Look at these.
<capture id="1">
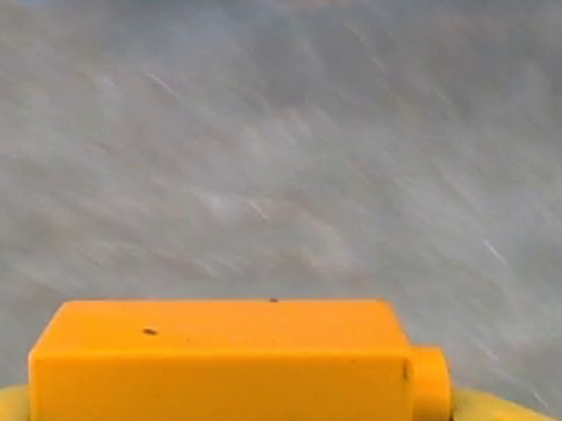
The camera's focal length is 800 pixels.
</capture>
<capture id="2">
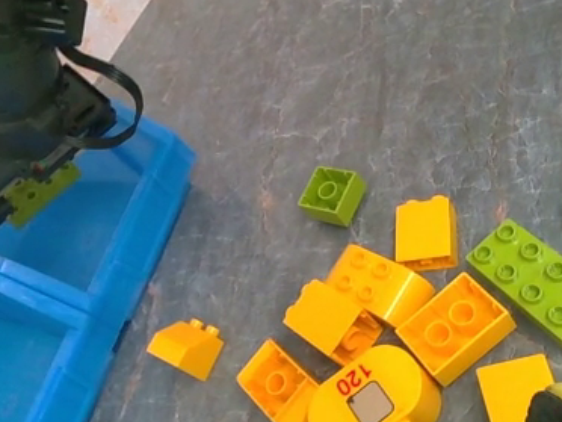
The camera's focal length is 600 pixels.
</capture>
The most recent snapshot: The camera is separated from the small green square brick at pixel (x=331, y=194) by 15.9in.
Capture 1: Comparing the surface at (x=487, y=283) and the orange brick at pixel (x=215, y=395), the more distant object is the surface at (x=487, y=283).
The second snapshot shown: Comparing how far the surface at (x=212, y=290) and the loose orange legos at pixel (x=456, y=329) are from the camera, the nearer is the loose orange legos at pixel (x=456, y=329).
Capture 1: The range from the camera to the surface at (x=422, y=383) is 3.4in.
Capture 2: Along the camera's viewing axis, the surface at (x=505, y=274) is 12.2in out.
